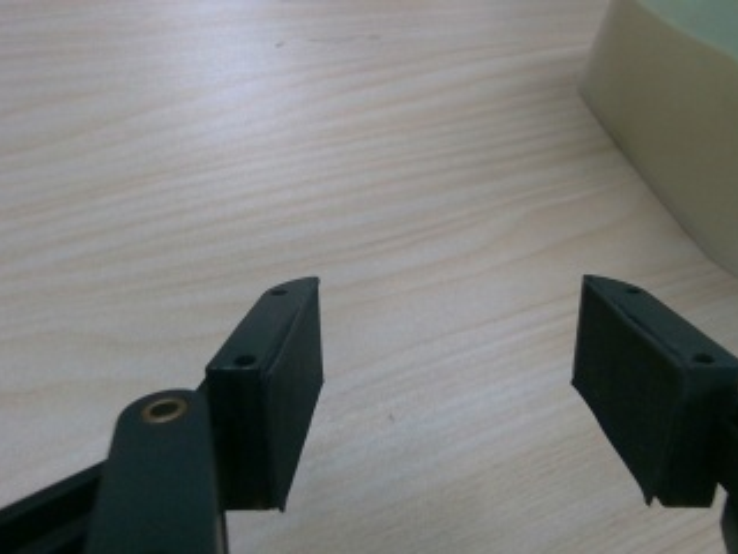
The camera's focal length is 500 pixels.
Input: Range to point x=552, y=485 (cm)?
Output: That's 13.9 cm.
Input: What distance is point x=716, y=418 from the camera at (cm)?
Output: Looks like 6.7 cm.
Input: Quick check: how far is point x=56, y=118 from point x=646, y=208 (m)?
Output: Around 0.240 m.
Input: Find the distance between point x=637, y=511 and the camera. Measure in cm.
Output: Depth: 13.7 cm.
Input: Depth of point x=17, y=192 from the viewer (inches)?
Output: Somewhere near 7.2 in.
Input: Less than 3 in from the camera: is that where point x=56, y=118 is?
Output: No.
